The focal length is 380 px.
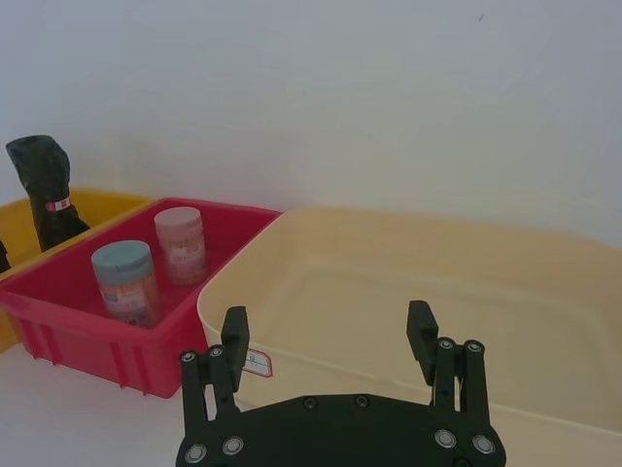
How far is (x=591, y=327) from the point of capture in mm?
374

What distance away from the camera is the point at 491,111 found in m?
0.364

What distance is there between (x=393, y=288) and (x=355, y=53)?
0.255 metres

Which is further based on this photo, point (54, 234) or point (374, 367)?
point (54, 234)

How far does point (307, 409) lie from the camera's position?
111 mm

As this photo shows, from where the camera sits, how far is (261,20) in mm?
395

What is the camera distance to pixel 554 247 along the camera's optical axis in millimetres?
387

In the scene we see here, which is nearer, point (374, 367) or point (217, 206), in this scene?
point (374, 367)

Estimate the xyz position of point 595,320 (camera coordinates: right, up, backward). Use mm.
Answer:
(281, -87, -376)

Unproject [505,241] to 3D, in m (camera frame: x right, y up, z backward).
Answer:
(0.206, -0.009, -0.404)

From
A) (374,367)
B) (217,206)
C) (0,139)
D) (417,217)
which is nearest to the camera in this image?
(374,367)

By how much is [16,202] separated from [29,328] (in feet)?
0.848

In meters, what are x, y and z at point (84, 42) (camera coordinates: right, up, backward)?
(-0.282, 0.235, -0.466)

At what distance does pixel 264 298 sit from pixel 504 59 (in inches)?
12.75

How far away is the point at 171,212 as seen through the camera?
0.430 meters

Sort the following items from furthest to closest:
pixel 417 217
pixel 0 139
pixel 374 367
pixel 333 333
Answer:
pixel 0 139 → pixel 417 217 → pixel 333 333 → pixel 374 367

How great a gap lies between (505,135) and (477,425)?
0.336m

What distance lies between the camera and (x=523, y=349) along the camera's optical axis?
1.165 ft

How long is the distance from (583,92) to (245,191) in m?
0.372

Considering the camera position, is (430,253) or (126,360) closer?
(126,360)

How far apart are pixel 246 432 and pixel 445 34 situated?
0.365 m

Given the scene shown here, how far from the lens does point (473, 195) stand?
1.317 ft

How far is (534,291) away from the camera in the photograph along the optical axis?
1.353ft
